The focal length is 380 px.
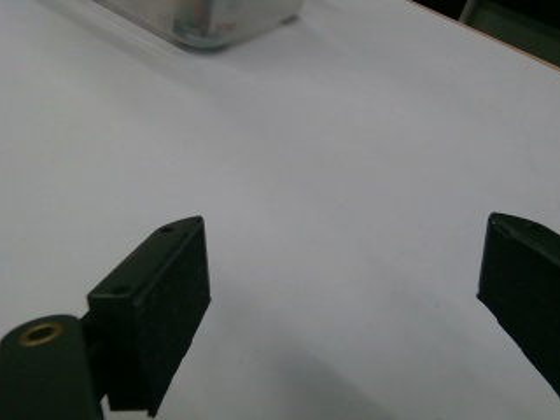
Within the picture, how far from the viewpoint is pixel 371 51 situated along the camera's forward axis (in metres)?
0.303

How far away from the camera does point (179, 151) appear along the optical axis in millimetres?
193

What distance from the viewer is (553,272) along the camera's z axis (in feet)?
0.228

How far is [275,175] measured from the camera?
190mm

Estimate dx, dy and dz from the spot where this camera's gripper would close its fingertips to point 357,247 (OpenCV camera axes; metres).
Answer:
(0.016, 0.010, 0.055)

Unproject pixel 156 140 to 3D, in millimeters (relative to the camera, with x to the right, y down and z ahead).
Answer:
(-61, -35, 196)

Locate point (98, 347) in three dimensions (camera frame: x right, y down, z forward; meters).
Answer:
(-0.030, 0.023, 0.066)

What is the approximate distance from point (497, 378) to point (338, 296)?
67 mm

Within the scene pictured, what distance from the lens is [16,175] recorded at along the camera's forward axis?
0.563ft

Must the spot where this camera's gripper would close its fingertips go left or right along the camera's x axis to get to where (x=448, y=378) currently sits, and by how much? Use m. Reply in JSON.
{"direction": "right", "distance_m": 0.043}

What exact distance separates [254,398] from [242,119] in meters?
0.147

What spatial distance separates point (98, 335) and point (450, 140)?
22.8 cm

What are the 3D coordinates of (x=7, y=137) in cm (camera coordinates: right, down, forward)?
(-12.5, -3.3, 18.5)

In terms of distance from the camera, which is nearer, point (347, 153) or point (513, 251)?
point (513, 251)

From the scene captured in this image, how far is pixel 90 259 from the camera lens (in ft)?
0.485

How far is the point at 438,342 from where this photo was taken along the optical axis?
0.142m

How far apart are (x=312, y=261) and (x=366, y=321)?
3.2 cm

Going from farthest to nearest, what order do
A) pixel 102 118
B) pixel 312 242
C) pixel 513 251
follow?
pixel 102 118, pixel 312 242, pixel 513 251

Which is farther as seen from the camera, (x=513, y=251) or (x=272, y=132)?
(x=272, y=132)

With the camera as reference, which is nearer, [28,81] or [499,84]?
[28,81]

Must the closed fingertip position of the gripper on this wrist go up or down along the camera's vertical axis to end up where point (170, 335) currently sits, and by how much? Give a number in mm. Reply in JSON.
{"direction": "down", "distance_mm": 18}

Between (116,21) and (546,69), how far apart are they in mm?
376

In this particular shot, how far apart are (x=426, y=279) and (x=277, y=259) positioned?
0.065 metres

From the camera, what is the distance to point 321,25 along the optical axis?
0.320m

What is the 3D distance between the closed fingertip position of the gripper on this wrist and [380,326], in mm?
54

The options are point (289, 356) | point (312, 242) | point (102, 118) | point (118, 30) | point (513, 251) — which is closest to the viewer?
point (513, 251)

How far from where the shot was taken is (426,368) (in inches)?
5.30
